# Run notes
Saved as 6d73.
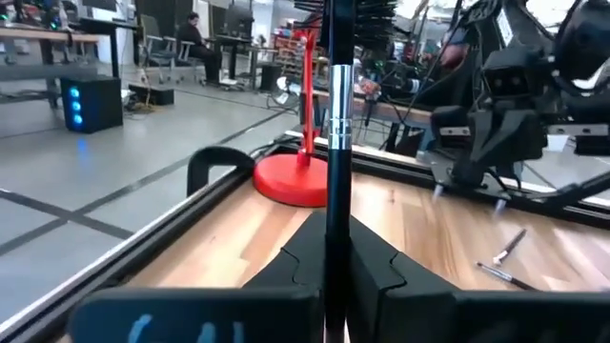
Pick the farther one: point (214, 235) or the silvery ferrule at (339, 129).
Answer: Point (214, 235) is more distant.
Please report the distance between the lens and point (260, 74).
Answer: I'd say 508.3 cm.
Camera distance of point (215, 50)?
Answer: Looks like 475.7 cm.
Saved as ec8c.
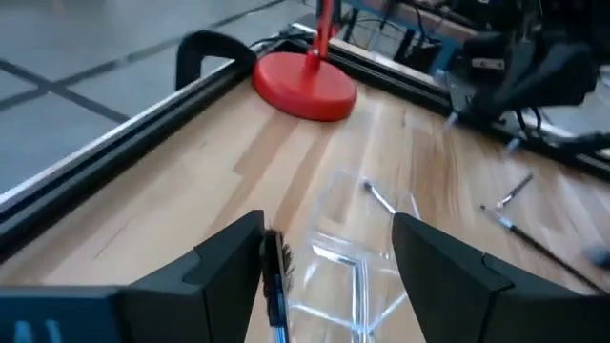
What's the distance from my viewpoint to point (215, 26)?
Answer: 280.8 cm or so.
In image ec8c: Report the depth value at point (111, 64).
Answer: 188.7 cm or so.
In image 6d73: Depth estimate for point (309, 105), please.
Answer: 46.9 cm or so.
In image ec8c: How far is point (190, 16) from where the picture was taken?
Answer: Its depth is about 280.9 cm.
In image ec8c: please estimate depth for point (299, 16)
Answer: About 376.6 cm from the camera.
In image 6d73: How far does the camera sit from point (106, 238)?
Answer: Roughly 156.3 cm from the viewpoint.
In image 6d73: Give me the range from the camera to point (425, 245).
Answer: About 39.1 cm.
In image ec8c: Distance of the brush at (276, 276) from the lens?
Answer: Looks like 9.3 cm.
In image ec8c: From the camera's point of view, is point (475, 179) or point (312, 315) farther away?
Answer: Point (475, 179) sits farther back.
